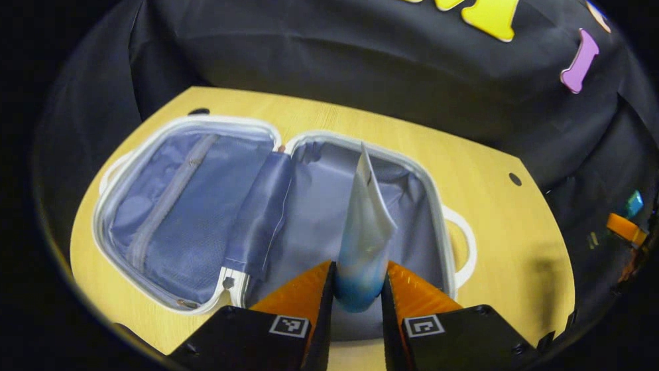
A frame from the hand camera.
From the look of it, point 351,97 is 19 inches from the camera.
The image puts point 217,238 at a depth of 7 inches.
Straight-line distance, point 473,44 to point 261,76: 20 inches.
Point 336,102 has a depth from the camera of 19 inches.
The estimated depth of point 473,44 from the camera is 11 inches.
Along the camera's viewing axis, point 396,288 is 4 inches out.
